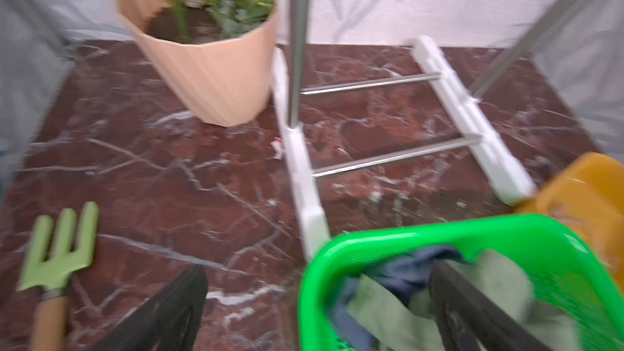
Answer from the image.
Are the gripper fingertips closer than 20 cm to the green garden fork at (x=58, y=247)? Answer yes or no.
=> no
